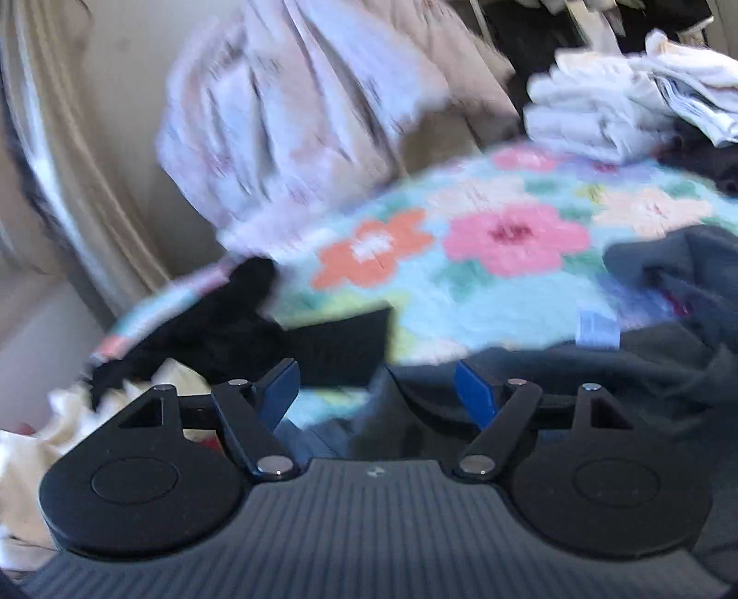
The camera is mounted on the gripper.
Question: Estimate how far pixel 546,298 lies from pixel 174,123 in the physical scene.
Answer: 88.5 cm

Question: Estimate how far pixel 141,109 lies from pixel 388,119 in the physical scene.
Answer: 94.2 cm

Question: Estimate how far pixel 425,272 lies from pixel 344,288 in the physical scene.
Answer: 9.7 cm

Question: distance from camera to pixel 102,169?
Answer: 80.7 cm

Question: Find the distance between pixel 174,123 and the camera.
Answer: 69.3 cm

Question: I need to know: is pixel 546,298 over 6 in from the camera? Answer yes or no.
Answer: yes

